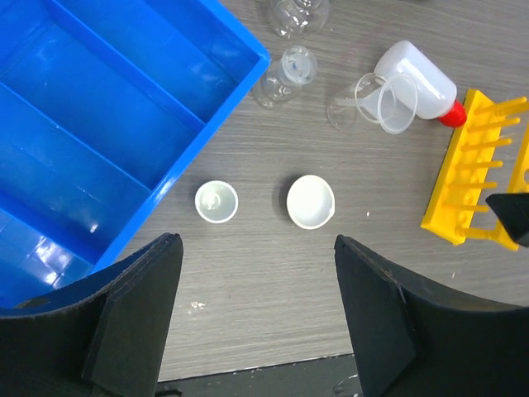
Please report the distance between the lens and the white squeeze bottle at (438,102). Use mm. A rough figure will do.
428
Please report the distance between the lens and the blue bin at (118,88). Use mm. A rough figure will do.
343
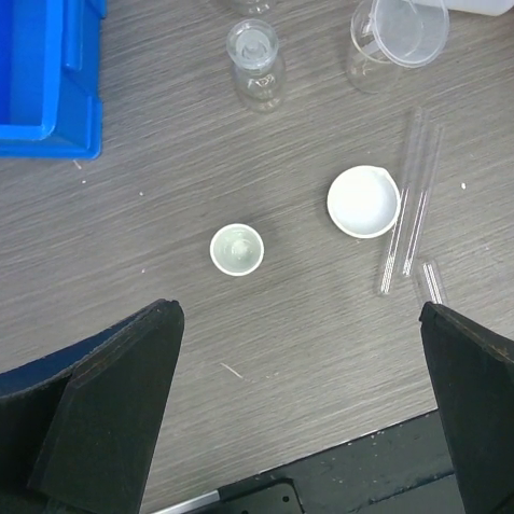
Please report the distance between the lens and the small white cup at (236,249). Use mm. A rough figure will do.
382
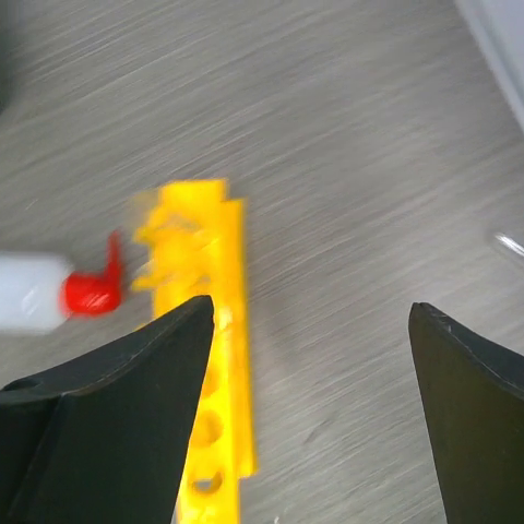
Please report the distance between the lens and the red nozzle at (91,295). Use mm. A rough figure will do.
319
